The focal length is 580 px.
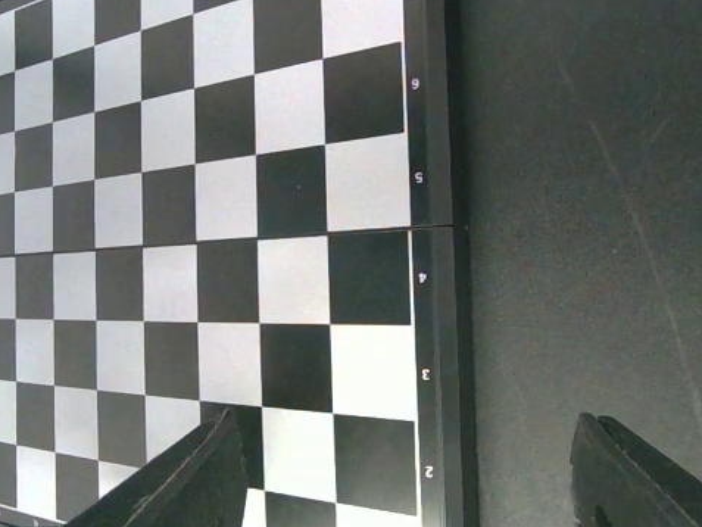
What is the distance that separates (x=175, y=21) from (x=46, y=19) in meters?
0.091

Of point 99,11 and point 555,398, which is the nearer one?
point 555,398

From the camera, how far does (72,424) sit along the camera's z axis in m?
0.278

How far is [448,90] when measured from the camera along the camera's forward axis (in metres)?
0.187

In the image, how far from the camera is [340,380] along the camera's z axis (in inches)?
8.04

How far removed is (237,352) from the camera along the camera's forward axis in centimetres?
22.8

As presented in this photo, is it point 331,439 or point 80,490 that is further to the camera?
point 80,490

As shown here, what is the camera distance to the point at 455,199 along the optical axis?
188mm

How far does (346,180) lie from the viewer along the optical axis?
203mm

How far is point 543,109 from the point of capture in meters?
0.183

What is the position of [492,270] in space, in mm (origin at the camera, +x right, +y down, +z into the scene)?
(48, 2, 192)

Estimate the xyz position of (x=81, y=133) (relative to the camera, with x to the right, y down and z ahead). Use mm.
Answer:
(-126, -61, 276)

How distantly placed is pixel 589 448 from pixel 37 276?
0.926 feet

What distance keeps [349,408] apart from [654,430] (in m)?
0.098

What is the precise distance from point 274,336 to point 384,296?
0.160 ft

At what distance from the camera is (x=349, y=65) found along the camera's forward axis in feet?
0.664

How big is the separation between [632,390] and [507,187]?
0.075 m

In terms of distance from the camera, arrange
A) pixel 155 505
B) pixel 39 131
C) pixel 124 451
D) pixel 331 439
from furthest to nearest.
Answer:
pixel 39 131 > pixel 124 451 > pixel 331 439 > pixel 155 505

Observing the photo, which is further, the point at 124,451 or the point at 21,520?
the point at 21,520

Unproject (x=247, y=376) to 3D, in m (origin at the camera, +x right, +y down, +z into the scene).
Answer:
(-0.039, 0.043, 0.225)

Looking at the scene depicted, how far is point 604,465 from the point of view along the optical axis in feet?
0.259

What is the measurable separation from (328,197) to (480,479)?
11.0cm

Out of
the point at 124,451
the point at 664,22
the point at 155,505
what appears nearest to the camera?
the point at 155,505
